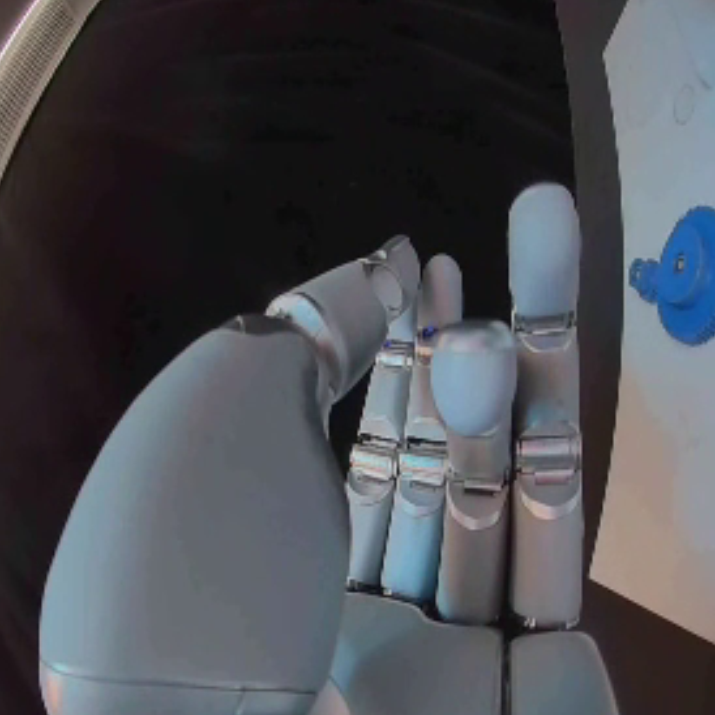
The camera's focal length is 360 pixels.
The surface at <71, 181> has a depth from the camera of 28.8 inches.
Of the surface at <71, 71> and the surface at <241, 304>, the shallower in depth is the surface at <241, 304>.
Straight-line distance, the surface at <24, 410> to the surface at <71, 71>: 37.8 inches.
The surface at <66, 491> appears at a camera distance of 22.4 inches.
